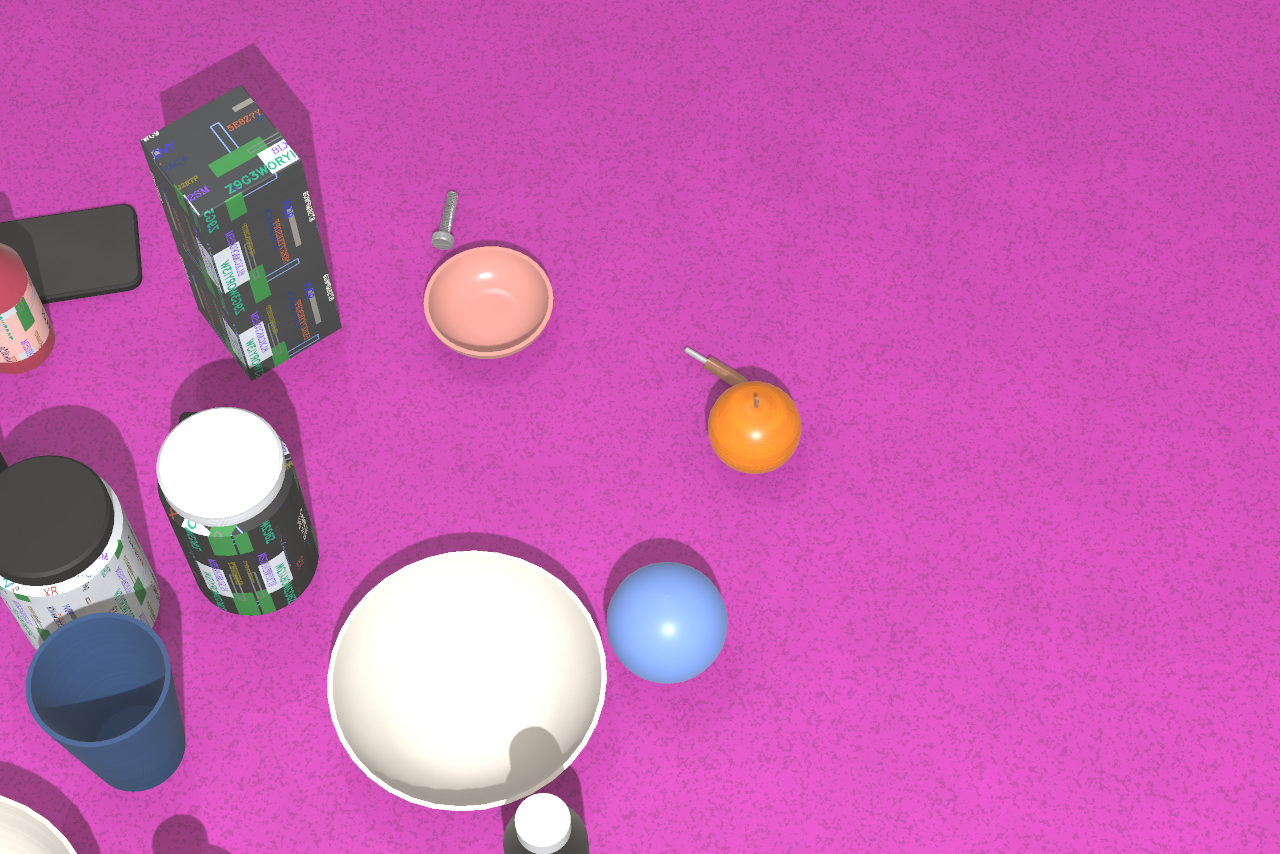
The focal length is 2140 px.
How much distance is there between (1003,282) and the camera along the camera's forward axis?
4.774 ft

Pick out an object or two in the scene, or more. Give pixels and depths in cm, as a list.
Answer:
- jar [68,548]: 121.4 cm
- bowl [467,680]: 131.2 cm

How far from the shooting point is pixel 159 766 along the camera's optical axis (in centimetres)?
125.8

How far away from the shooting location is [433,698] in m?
1.31

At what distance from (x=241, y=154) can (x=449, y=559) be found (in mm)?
274

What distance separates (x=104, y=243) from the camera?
1.46 metres

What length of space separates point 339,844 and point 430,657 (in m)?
0.13

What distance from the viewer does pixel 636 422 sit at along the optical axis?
4.606 feet

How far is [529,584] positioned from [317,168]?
37.3cm

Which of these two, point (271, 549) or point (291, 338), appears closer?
point (271, 549)

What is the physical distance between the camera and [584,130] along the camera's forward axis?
59.78 inches

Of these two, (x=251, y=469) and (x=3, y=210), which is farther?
(x=3, y=210)

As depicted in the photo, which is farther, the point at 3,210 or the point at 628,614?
the point at 3,210

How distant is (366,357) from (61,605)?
0.29 metres

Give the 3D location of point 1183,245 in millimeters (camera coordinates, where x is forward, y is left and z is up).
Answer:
(1469, -373, 125)

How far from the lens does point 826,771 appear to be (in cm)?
128.7

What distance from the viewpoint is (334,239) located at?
4.837 feet

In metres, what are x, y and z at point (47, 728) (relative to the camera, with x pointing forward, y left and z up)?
(1.187, 0.329, -0.167)
